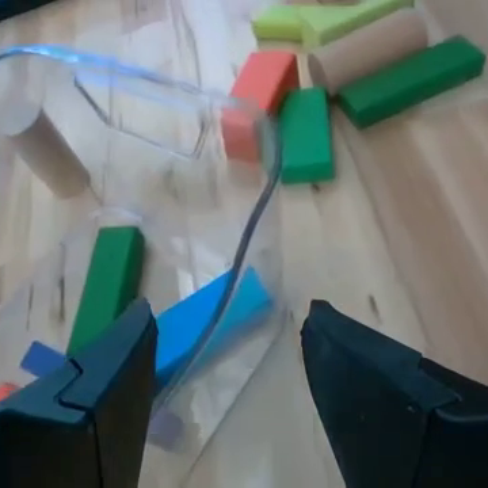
[request] how do i move the hand so it points straight at the green bar at (446, 65), left/right and up/down
Use inches.
[reply] right by 5.2 in, then up by 2.7 in
